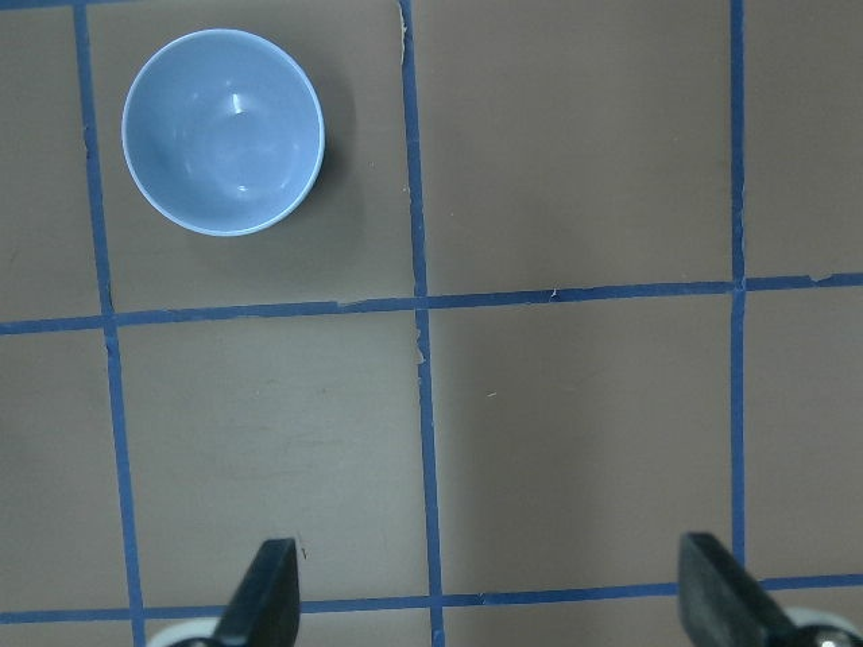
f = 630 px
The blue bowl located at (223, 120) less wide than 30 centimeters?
Yes
